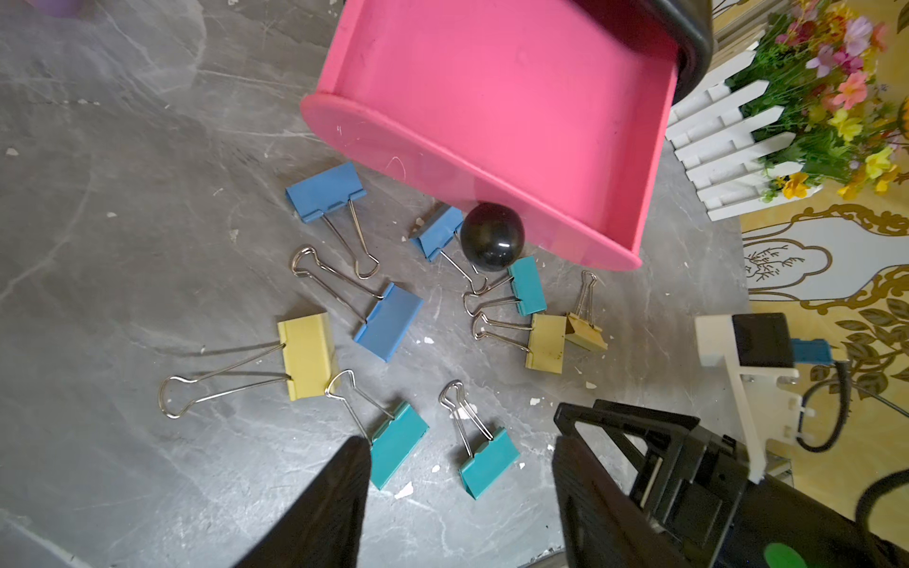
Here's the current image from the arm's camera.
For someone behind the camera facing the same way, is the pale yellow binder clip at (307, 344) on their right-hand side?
No.

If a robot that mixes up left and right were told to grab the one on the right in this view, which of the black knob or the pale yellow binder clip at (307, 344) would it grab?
The pale yellow binder clip.

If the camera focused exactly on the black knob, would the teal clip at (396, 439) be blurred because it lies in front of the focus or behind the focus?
Behind the focus.

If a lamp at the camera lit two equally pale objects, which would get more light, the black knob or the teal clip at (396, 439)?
The black knob.

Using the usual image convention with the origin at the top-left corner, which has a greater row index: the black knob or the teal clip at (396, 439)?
The teal clip.

